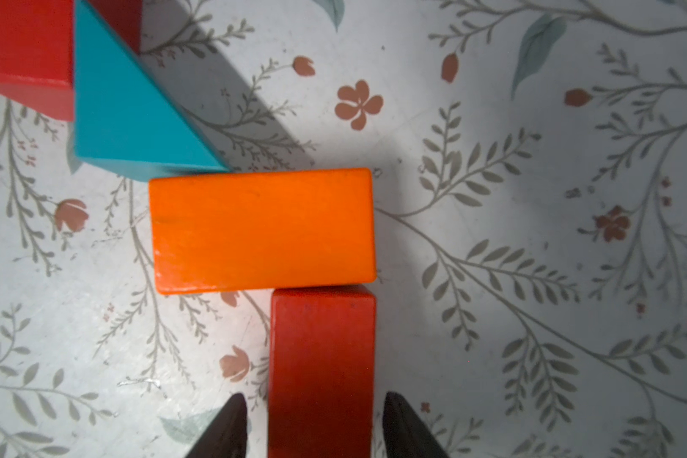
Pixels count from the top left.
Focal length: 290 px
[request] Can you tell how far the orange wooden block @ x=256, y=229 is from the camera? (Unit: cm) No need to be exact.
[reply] Roughly 8 cm.
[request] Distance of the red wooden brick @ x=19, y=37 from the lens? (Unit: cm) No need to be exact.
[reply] Roughly 7 cm.
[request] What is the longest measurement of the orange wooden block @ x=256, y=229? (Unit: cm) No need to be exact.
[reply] Roughly 6 cm.
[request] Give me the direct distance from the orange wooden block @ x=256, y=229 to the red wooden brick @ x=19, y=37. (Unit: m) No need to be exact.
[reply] Roughly 0.08 m.
